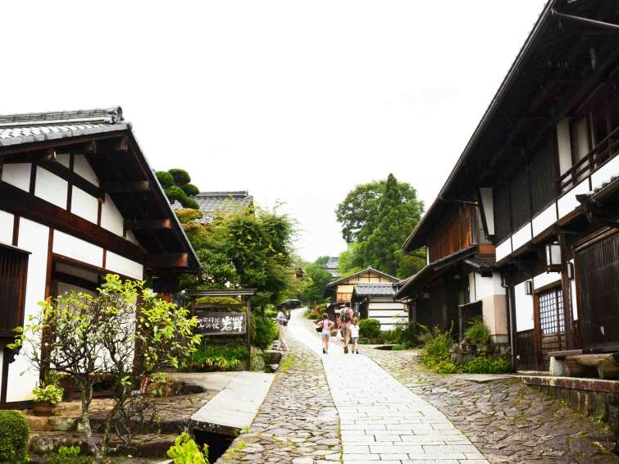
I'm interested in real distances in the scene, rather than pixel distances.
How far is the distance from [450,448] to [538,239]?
7360 mm

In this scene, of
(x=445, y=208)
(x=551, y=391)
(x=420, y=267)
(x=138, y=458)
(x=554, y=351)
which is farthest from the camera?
(x=420, y=267)

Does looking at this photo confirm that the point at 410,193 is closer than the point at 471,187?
No

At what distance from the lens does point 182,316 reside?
8228 millimetres

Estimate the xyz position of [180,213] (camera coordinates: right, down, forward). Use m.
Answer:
(-5.09, -0.73, 24.12)

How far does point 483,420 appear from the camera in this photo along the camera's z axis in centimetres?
1158

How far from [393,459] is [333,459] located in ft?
2.86

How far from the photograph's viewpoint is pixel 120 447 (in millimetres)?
9026

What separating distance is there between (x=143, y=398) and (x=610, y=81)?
1030cm

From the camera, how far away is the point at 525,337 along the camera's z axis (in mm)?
17778

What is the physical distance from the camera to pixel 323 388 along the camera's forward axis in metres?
17.1

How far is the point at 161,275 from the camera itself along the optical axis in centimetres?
1728

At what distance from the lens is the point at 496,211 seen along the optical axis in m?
19.8

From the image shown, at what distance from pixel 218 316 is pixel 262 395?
5.68 meters

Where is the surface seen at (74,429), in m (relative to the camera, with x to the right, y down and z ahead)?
(-3.75, 3.15, 9.78)

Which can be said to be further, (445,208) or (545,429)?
(445,208)

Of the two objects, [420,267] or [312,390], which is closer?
[312,390]

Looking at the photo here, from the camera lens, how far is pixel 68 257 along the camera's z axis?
1175cm

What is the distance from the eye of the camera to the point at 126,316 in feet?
26.0

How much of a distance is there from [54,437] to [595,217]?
9.23 m

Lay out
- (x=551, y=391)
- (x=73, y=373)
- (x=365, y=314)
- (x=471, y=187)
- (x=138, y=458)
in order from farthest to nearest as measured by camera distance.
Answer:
(x=365, y=314) > (x=471, y=187) > (x=551, y=391) > (x=138, y=458) > (x=73, y=373)

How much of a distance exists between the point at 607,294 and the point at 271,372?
1217cm

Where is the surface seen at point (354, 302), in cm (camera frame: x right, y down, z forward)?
(394, 618, 5277)
